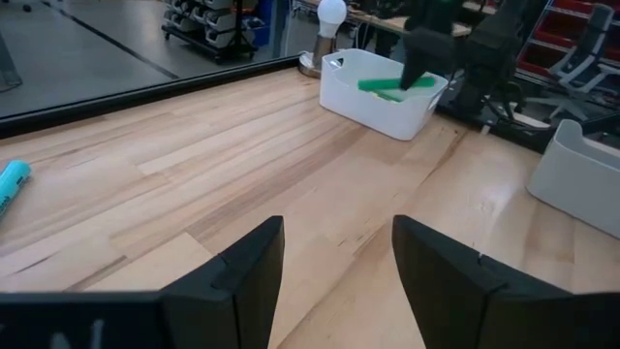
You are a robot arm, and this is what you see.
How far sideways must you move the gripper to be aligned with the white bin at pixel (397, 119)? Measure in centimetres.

Right by 12.1 centimetres

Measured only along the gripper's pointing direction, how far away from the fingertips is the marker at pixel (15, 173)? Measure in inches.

7.2 inches

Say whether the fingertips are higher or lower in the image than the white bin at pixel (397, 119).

Lower

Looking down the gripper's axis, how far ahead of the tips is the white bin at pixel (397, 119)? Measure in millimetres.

396 millimetres

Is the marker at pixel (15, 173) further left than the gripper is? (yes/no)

Yes

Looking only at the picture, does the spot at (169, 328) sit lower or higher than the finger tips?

Lower

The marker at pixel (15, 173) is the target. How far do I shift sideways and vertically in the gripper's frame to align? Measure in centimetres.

Left by 29.3 centimetres, down by 4.2 centimetres

